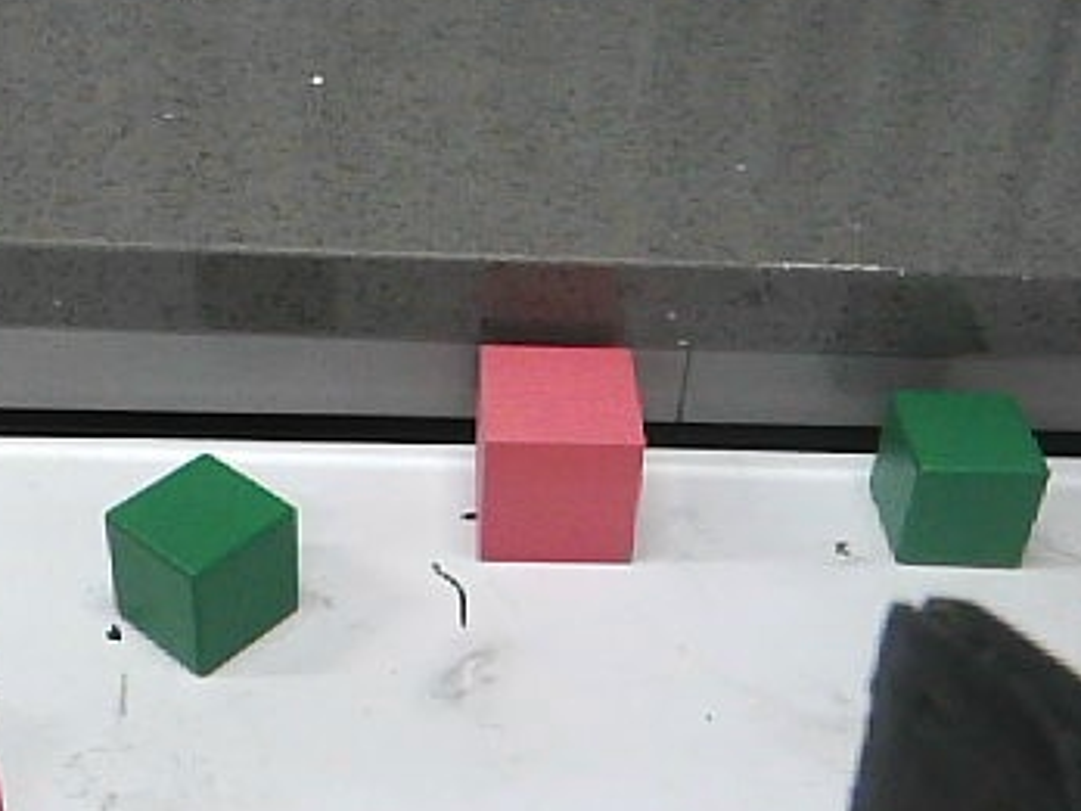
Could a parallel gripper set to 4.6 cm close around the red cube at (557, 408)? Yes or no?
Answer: No
